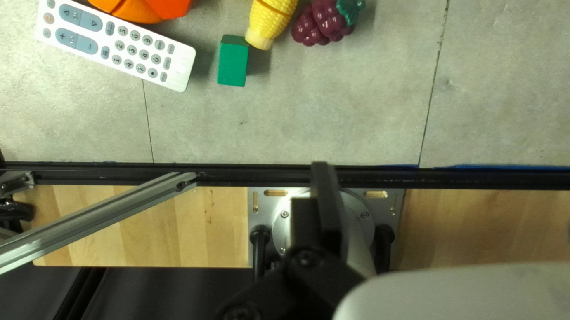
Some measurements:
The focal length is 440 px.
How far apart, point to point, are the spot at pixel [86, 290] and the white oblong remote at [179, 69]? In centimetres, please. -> roughly 85.1 cm
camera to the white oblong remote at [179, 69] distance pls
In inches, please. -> roughly 17.0 in
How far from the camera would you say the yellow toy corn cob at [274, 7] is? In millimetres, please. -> roughly 393 mm
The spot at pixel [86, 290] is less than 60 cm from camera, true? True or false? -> false
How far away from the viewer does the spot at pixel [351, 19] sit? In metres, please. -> roughly 0.394 m
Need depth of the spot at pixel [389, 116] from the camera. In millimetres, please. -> roughly 486 mm
